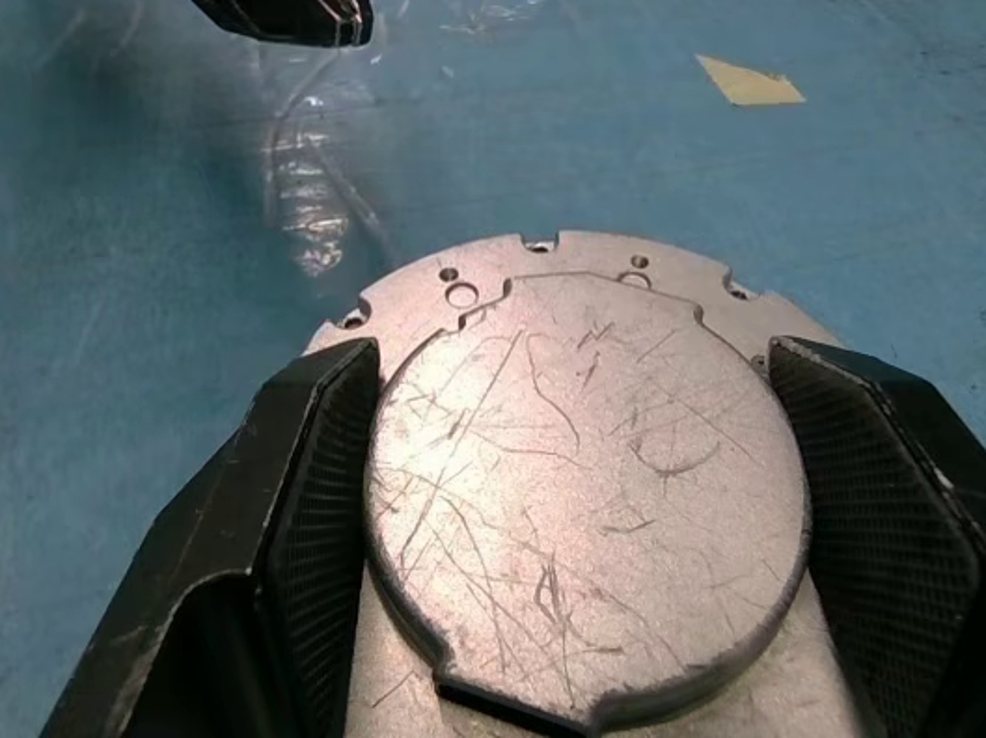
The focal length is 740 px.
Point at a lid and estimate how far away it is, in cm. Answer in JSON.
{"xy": [589, 494], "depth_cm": 8.3}
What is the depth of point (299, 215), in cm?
18.7
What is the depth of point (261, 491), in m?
0.067
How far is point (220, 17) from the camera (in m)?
0.134
